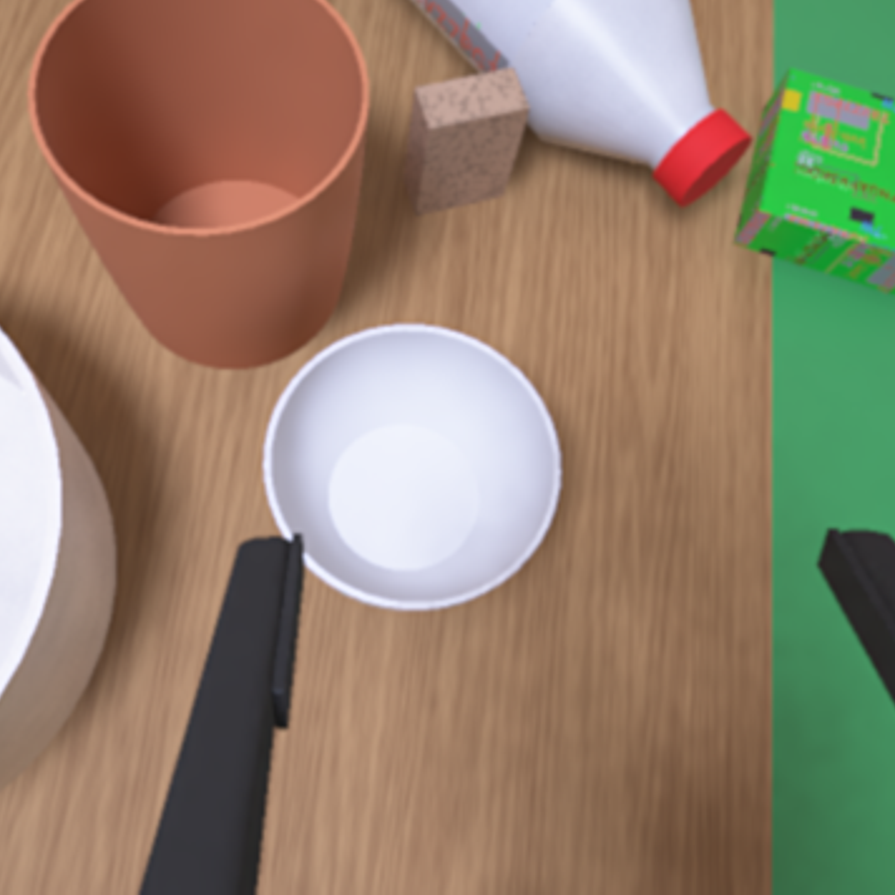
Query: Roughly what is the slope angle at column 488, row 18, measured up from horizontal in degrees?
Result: 69
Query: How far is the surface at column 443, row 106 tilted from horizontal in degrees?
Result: 1
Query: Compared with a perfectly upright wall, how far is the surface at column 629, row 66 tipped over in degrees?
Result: 49
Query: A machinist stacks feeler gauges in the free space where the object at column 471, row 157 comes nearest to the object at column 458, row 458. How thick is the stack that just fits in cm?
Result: 6
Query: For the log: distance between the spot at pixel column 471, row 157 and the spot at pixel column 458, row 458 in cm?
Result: 10
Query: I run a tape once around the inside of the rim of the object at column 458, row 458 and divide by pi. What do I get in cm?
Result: 8
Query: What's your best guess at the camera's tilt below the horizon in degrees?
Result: 71
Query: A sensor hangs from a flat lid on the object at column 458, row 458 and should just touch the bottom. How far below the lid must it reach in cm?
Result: 4
